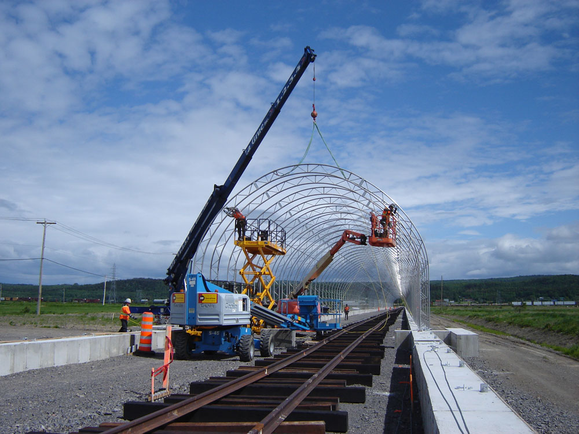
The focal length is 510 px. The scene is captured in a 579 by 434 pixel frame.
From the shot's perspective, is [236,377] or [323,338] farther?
[323,338]

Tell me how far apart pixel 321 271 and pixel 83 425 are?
73.7 ft

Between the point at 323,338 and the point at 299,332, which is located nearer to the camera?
the point at 323,338

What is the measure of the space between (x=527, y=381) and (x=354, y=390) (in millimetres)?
7598

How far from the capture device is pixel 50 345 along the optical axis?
13.0 meters

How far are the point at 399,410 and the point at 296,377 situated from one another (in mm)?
2737

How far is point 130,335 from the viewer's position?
17.0 m

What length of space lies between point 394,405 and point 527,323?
117 ft

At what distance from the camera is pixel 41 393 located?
30.8ft

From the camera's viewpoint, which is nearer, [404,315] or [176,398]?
[176,398]

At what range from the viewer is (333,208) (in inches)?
1382

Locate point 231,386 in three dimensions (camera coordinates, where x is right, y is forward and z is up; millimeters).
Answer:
(-991, 8711, -2895)

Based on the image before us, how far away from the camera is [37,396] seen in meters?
9.04

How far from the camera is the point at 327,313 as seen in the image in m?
24.2

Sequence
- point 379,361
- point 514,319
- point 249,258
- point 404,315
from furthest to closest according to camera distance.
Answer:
point 404,315
point 514,319
point 249,258
point 379,361

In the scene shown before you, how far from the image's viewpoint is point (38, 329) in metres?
26.7

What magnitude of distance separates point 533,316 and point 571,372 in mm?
33893

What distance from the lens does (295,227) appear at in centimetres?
3647

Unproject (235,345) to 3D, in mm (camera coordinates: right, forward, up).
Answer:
(-1634, 15602, -3914)

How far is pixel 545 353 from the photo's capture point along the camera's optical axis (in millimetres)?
23828

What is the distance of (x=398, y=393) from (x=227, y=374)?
11.1 ft

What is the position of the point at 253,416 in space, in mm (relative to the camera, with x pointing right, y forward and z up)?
(-479, 6770, -2641)

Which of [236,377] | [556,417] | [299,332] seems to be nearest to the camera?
[556,417]
